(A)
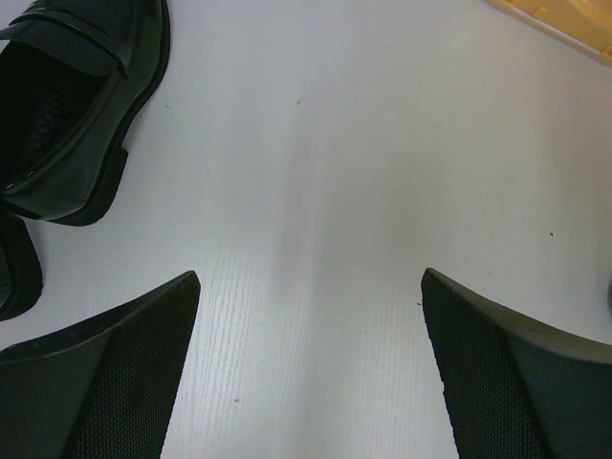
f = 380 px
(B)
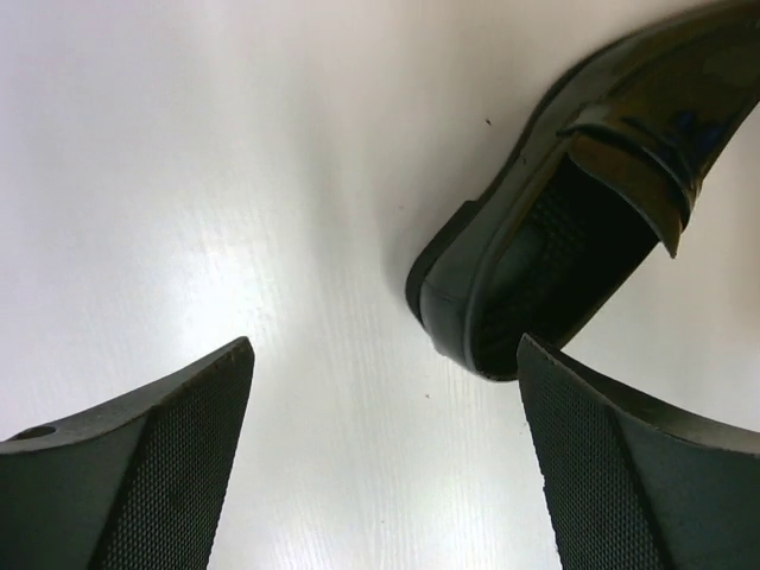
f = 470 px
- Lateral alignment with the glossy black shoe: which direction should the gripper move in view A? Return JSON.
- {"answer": "left"}
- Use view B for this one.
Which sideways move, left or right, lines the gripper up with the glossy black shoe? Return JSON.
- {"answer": "right"}
